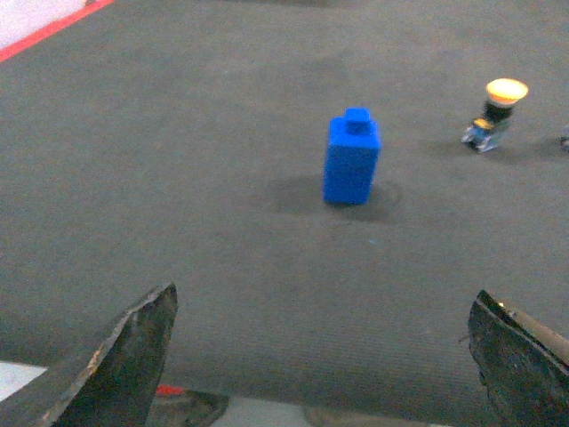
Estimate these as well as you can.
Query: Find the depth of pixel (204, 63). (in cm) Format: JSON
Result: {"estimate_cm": 61.7}
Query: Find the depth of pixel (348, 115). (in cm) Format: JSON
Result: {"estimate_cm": 32.0}
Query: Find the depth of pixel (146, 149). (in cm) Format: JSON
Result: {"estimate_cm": 42.7}
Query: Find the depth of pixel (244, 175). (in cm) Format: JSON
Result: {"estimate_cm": 39.4}
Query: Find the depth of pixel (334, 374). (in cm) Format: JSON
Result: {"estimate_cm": 25.0}
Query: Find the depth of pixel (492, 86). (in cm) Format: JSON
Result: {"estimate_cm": 39.8}
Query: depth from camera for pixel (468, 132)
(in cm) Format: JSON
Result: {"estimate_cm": 44.2}
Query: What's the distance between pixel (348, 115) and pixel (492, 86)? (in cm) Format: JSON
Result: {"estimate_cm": 19.8}
